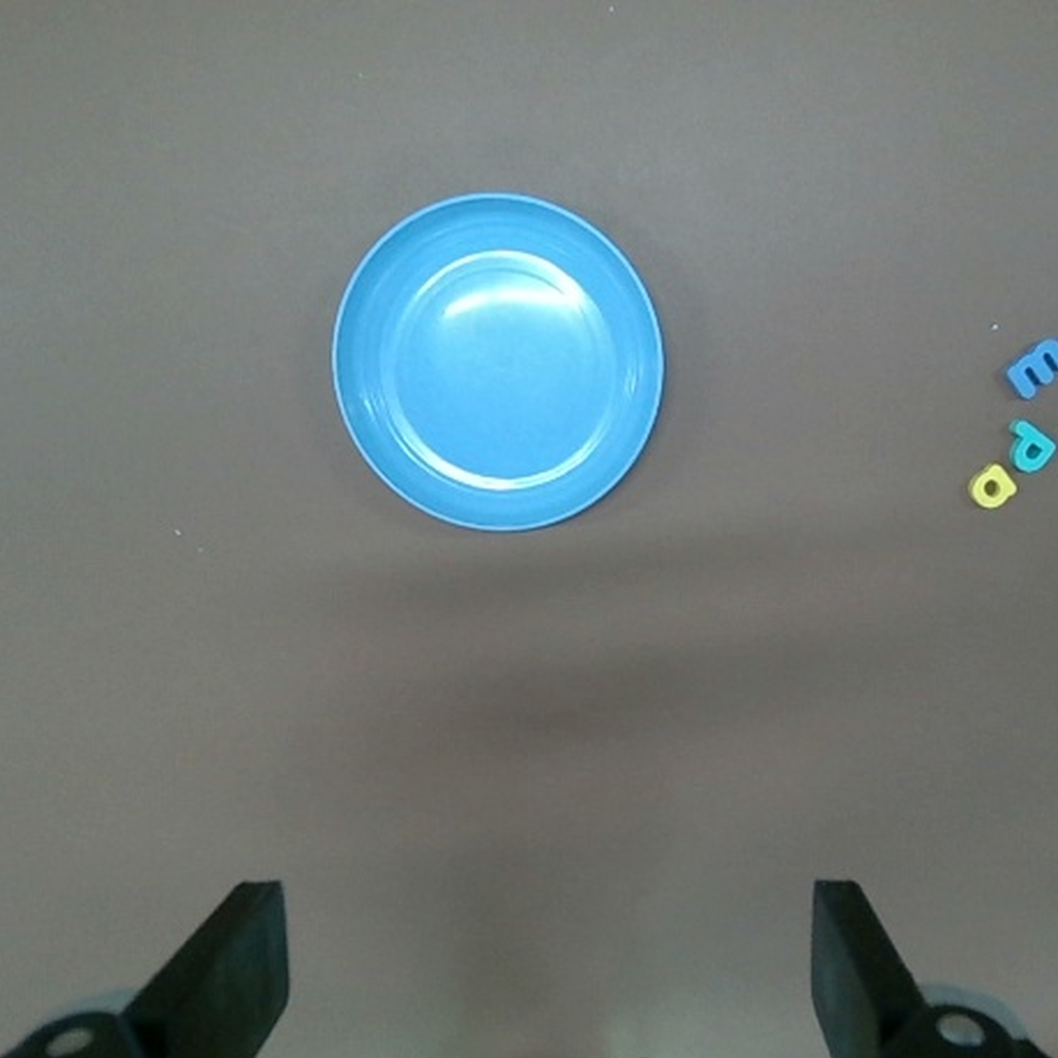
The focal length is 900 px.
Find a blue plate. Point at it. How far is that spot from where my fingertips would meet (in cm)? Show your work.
Where the fingertips would meet: pixel (552, 901), depth ≈ 16.4 cm
Blue plate: pixel (496, 328), depth ≈ 54.2 cm
Forward = object depth - fingertip depth = 54.2 - 16.4 = 37.8 cm
Right of the fingertips ≈ -5.8 cm
Down from the fingertips ≈ -20.5 cm
Straight-line distance = √(forward² + right² + down²) = √(37.8² + (-5.8)² + (-20.5)²) = 43.4 cm
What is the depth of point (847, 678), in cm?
60.7
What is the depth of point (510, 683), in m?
0.602
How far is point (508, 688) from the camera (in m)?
0.603
